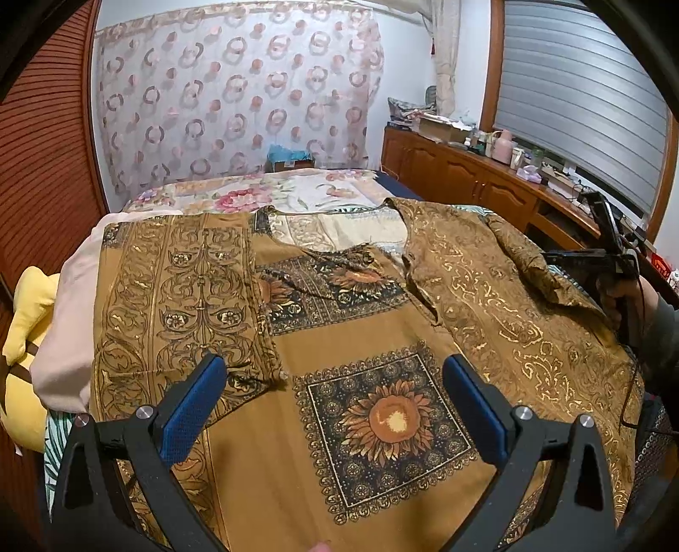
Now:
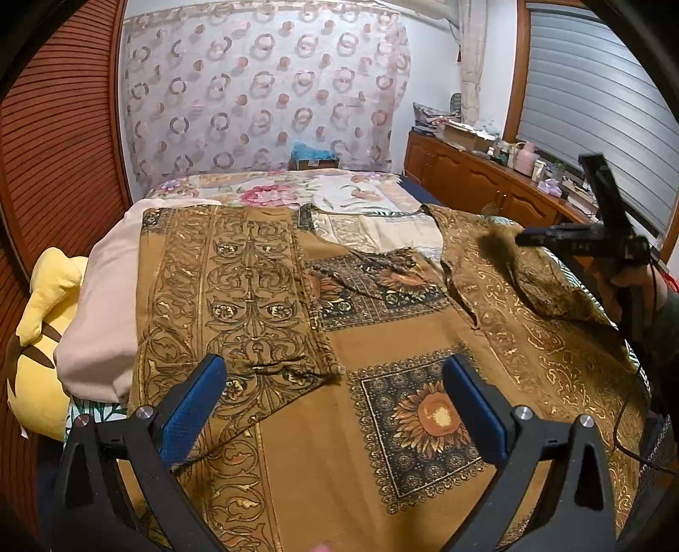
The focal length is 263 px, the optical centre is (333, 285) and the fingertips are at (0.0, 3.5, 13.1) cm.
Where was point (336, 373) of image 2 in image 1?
[278, 379]
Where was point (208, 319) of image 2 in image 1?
[159, 329]
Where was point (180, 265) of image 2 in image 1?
[134, 277]
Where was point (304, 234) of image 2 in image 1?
[259, 238]
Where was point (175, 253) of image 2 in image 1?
[130, 266]
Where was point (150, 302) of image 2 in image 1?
[103, 315]
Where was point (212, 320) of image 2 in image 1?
[164, 330]
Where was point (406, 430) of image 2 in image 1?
[355, 436]
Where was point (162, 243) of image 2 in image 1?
[118, 257]
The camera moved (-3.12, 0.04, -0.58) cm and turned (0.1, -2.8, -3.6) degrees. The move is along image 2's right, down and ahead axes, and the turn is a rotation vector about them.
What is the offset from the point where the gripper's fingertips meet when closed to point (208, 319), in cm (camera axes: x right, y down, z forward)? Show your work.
Same point in image 1: (159, 329)
Lens distortion: too large to triangulate
Depth by eye: about 17.1 cm
Right of the camera: about -8.9 cm
Down from the camera: about 2.4 cm
From the fingertips = (right, down, depth) - fingertips = (-8.9, 2.4, 17.1) - (0.0, 3.5, 13.1) = (-8.9, -1.1, 4.0) cm
Between the fingers? no
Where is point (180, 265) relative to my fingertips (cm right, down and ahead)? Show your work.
Same point in image 1: (134, 277)
Lens distortion: too large to triangulate
Depth by eye: about 18.2 cm
Right of the camera: about -12.0 cm
Down from the camera: about -1.6 cm
From the fingertips = (right, down, depth) - fingertips = (-12.0, -1.6, 18.2) - (0.0, 3.5, 13.1) = (-12.0, -5.1, 5.1) cm
Between the fingers? no
